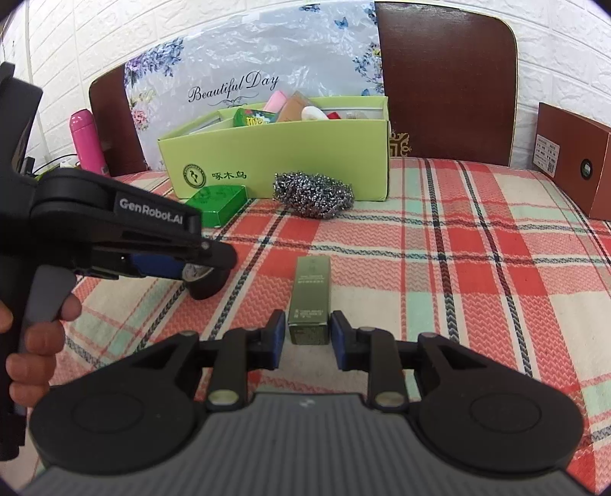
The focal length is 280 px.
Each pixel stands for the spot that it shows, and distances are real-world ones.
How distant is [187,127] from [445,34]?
0.392 m

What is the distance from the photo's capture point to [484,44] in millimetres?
262

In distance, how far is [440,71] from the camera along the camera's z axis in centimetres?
31.0

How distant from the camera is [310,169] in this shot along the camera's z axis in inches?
11.11

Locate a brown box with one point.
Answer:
[573, 160]

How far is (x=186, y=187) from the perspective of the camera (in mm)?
342

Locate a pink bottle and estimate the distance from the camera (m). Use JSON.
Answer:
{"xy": [88, 141], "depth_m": 0.460}

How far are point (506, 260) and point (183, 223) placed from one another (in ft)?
0.788

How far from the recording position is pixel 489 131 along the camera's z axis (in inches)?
13.21

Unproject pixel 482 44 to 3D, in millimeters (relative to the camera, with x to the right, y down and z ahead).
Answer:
(247, -289, 263)

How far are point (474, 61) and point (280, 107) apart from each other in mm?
293

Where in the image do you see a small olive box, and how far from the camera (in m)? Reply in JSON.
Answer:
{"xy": [309, 297], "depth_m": 0.150}

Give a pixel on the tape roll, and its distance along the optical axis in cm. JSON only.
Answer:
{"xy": [202, 286], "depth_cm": 19.6}

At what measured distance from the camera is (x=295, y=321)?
137mm

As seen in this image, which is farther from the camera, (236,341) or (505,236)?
(505,236)

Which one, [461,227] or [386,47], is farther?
[386,47]

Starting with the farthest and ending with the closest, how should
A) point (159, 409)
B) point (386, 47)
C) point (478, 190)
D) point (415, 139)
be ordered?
point (415, 139), point (386, 47), point (478, 190), point (159, 409)

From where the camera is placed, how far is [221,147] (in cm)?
29.2

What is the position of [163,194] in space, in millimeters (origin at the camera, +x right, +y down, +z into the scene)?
(-211, -79, 376)

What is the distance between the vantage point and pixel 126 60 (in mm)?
409

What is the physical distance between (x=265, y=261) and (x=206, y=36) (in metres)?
0.397
